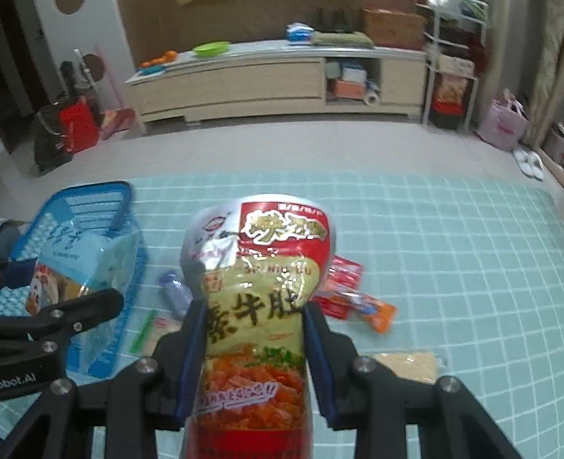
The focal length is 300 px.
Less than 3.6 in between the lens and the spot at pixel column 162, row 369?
yep

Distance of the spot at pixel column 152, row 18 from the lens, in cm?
approx. 136.1 cm

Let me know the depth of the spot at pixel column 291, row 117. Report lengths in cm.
approx. 157.4 cm

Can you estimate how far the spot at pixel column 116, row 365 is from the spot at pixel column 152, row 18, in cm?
approx. 190.3 cm

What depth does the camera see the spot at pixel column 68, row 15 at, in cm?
approx. 117.9 cm

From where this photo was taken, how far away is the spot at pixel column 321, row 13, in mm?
approx. 1357 mm

